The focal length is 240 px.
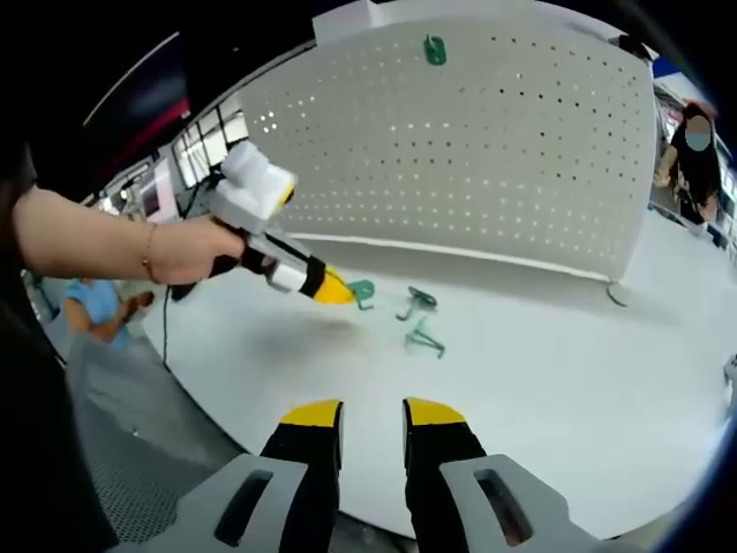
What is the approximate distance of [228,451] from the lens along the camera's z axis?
18.1 centimetres

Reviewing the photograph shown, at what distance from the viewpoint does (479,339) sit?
0.247m

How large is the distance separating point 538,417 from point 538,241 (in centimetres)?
25.1

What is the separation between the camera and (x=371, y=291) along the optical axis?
0.281 m

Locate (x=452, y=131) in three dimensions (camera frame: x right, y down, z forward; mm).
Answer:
(110, -194, 269)

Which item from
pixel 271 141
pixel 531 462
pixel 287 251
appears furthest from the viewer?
pixel 271 141

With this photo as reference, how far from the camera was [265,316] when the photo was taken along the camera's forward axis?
0.342 m

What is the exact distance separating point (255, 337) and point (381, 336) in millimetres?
178

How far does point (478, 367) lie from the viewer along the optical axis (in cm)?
22.0

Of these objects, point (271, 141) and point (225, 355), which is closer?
point (225, 355)

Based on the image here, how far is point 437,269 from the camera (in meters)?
0.360

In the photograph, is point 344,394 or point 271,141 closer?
point 344,394

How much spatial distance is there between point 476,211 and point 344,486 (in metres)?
0.371

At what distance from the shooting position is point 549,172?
234 millimetres

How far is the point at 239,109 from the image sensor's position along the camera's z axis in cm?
338.7

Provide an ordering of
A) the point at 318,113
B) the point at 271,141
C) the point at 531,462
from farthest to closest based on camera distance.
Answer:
the point at 271,141, the point at 318,113, the point at 531,462

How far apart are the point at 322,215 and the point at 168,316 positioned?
1.329ft

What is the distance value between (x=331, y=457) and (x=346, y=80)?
16.11 inches

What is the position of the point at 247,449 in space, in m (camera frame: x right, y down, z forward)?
(-0.125, 0.174, 0.180)

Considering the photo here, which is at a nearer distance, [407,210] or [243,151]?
[243,151]

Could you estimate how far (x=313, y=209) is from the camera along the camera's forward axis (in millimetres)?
470

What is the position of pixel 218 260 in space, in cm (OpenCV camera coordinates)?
(-15.8, -1.8, 22.3)

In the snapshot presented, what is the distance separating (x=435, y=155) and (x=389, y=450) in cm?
35.3
